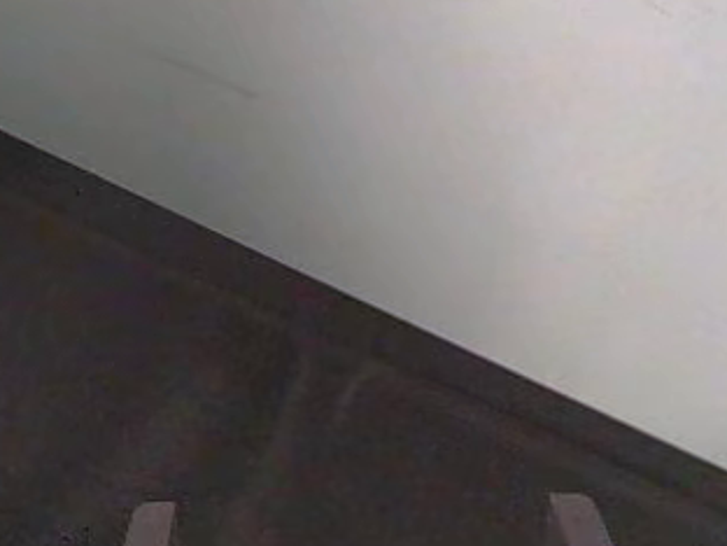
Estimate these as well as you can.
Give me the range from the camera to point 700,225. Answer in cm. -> 67.3 centimetres.
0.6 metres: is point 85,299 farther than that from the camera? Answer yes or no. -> No.
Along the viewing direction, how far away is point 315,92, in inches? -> 27.6 inches.
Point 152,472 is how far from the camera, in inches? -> 12.1 inches.
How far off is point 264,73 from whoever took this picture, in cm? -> 70.6 centimetres.
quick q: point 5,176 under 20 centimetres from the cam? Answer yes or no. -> No.
